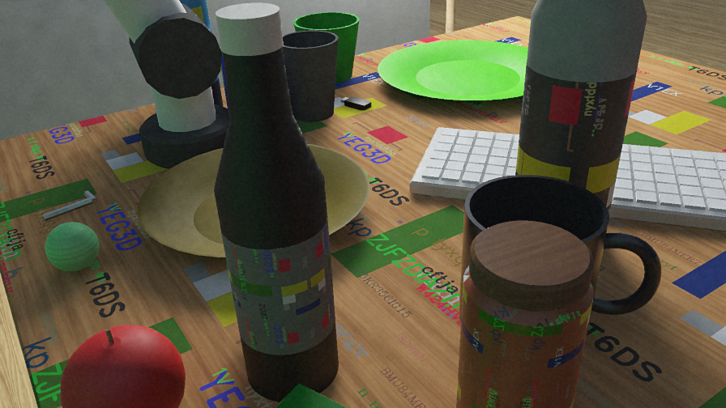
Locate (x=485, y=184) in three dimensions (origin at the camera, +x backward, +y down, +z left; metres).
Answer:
(-0.434, -0.014, -0.084)

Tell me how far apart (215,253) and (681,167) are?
431mm

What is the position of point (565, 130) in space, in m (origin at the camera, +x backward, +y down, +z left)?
(-0.448, -0.052, -0.142)

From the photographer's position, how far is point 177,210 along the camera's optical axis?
1.893 feet

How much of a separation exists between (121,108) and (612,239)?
90.3 cm

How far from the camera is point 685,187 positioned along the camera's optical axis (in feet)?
1.852

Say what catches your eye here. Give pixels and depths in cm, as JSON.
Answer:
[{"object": "ball", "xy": [71, 246], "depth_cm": 49.5}, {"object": "cup", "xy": [311, 73], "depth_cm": 72.3}, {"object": "bottle", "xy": [273, 214], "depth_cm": 32.2}, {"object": "plate", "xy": [458, 70], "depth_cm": 88.9}]

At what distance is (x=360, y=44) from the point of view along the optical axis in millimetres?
1290

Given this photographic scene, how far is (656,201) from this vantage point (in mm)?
546

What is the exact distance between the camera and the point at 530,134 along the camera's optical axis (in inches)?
18.55

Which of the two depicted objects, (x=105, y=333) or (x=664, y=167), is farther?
(x=664, y=167)

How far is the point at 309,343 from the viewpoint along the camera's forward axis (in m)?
0.373

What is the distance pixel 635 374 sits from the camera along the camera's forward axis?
15.81 inches

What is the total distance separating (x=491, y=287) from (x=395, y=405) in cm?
13.3

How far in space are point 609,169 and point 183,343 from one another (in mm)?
330

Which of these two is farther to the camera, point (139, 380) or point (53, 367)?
point (53, 367)

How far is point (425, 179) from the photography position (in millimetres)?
601

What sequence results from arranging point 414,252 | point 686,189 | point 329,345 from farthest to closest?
point 686,189 > point 414,252 > point 329,345
